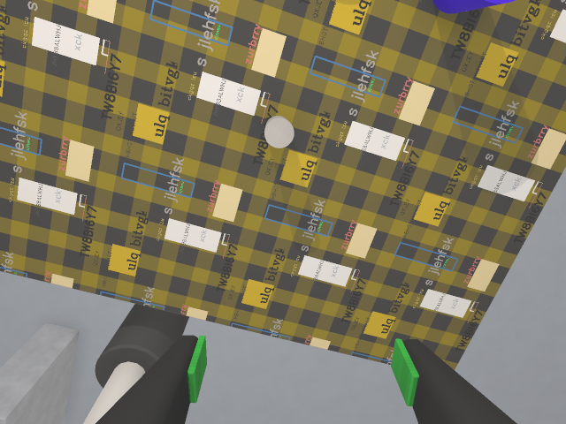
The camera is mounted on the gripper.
[request] If you measured straight from pixel (247, 102) to the cylinder near (279, 132) with a ruler, what would you get, in centimeters?
[reply] Approx. 7.2 centimetres.
[request] Give the depth of the cylinder near (279, 132) relative to the camera. (Unit: centimeters)
[reply] Approx. 32.9 centimetres.
[request] Can you tell how far pixel (277, 268) is from the camera, in centimeters?
[reply] Approx. 43.6 centimetres.
